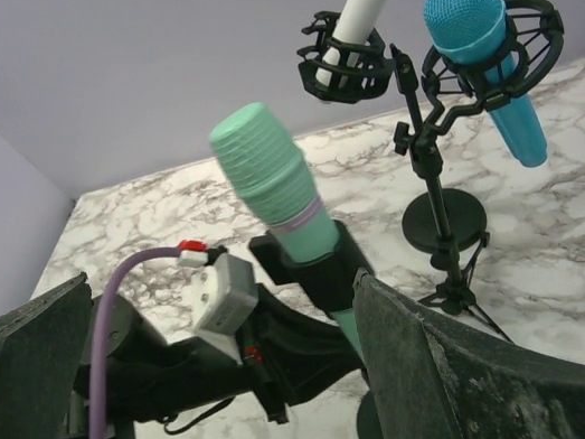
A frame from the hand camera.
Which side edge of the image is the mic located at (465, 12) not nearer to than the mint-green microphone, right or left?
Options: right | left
left
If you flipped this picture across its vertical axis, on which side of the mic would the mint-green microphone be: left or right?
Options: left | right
right
